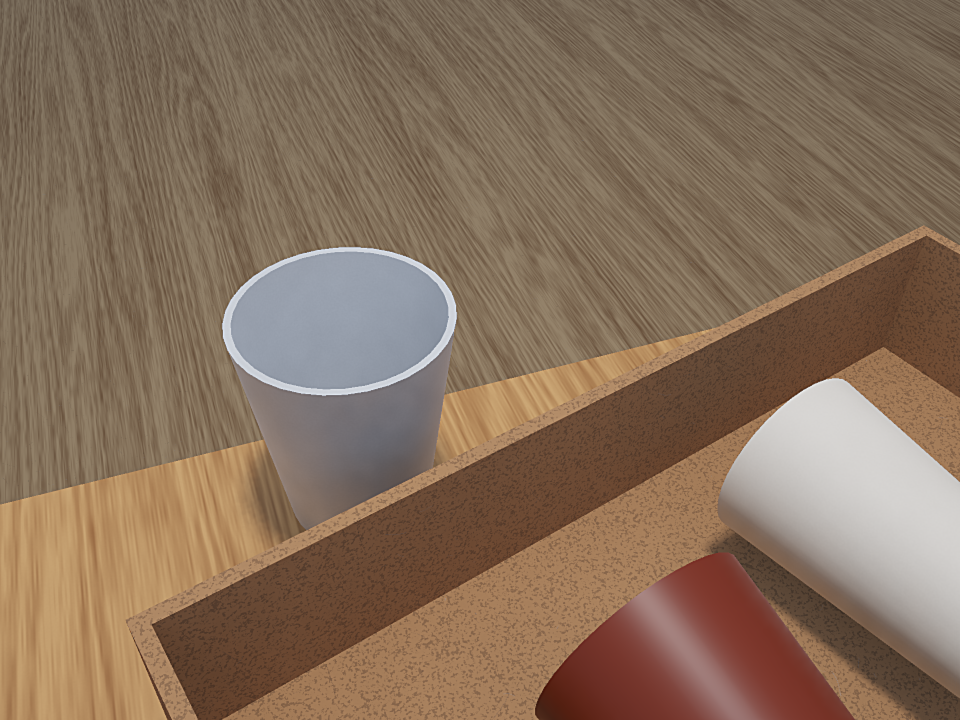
So is point (580, 628) further from the camera than 20 cm, would you say?

Yes

How far does point (305, 476) lie from the point of view of this shot?

Point (305, 476) sits about 38.2 cm away.

Let me know the depth of the cup @ (343, 345).

Roughly 42.7 cm from the viewpoint.

Now find how far point (580, 628) is from the cup @ (343, 345).

Roughly 15.8 cm.

How far is point (198, 632) from point (227, 614)?

1.1 cm or so.

Can you tell me which is farther away, point (198, 632) or point (737, 314)?

It's point (737, 314).

How much distance separates the camera from point (227, 614)?

Approximately 32.1 cm.

